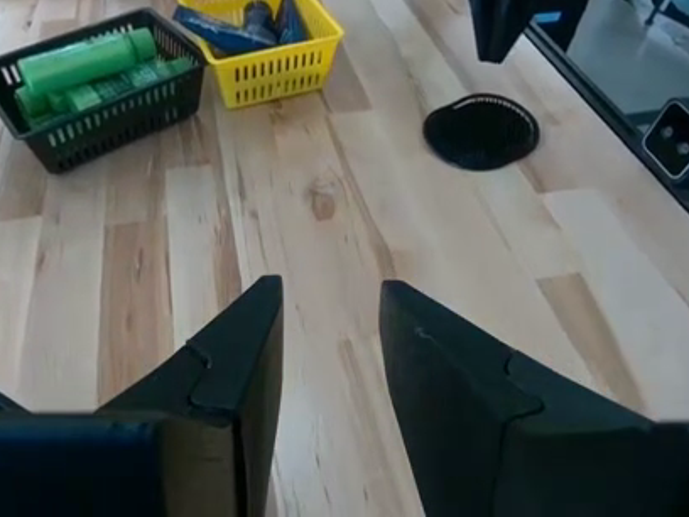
1. Would the black round disc have to move leftward in the picture to reach its centre?
yes
2. Where would the black round disc land, bottom or top, once the image is given a quarter-turn counterclockwise?
top
3. If you push the black basket at x=76, y=137 toward the centre of the photo, on which side of it are you, left or right?
left
